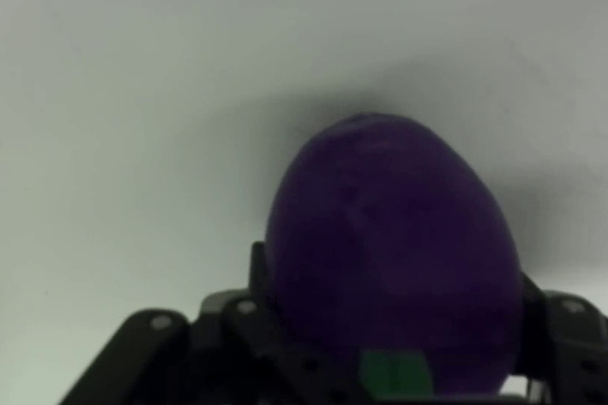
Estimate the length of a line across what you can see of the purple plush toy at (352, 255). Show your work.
Real span ≈ 6.0 cm
Opposite edges: (265, 255), (516, 255)
Span in the image = 516 − 265 = 251 px
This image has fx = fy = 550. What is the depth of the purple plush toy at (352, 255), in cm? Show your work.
Depth = focal length × real span / span in the image = 550 × 6.0 / 251 = 13.1 cm
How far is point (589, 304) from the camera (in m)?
0.123
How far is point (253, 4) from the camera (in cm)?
16.5
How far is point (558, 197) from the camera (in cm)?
16.1
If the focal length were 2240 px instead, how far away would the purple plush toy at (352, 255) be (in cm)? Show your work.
Depth = focal length × real span / span in the image = 2240 × 6.0 / 251 = 53.5 cm
